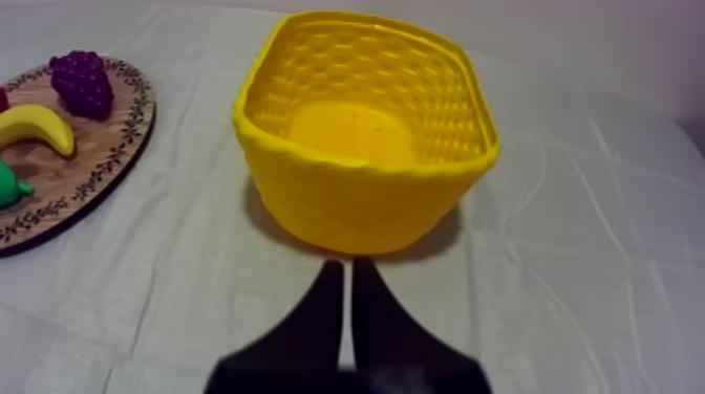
(1) How do pixel x=682, y=128 and pixel x=196, y=152 compare, which is closer to the camera?
Solution: Going with pixel x=196, y=152.
(2) Which of the two, pixel x=71, y=366 or pixel x=533, y=312, is further from the camera?
Solution: Farther: pixel x=533, y=312
(3) Along the viewing direction, how far away is pixel x=112, y=283 in millimeters? Roughly is fine.
Solution: It's 254mm away.
(4) what is distance of pixel x=184, y=245 to the camera
I need it in millimeters. Roughly is fine.
Solution: 289mm or so.
(5) How far from the camera would you say pixel x=241, y=278 is in millimeters? Roughly is fine.
Solution: Close to 281mm.
